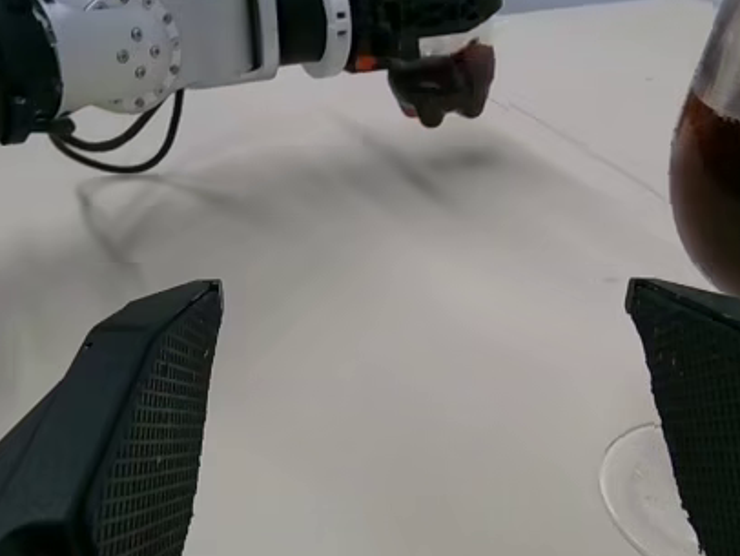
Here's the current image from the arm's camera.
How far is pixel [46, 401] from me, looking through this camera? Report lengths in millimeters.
68 mm
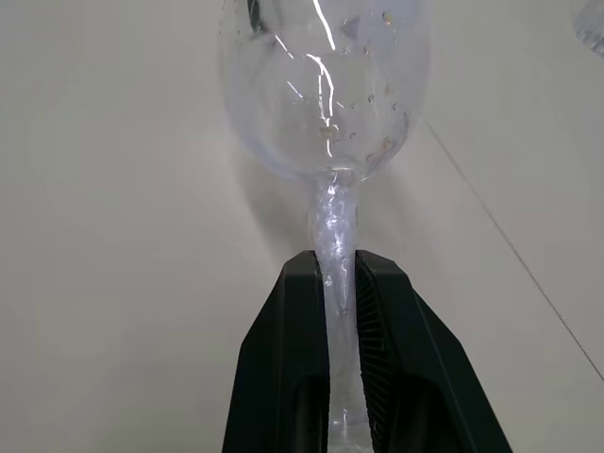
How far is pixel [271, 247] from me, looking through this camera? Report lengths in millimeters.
178 mm
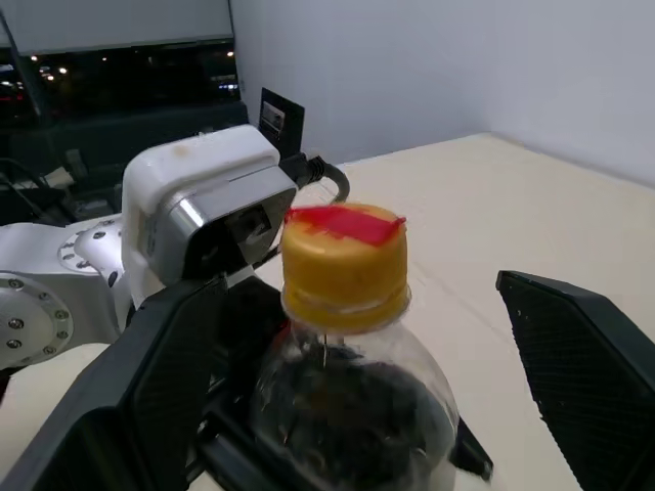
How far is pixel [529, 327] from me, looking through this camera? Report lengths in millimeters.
89 mm
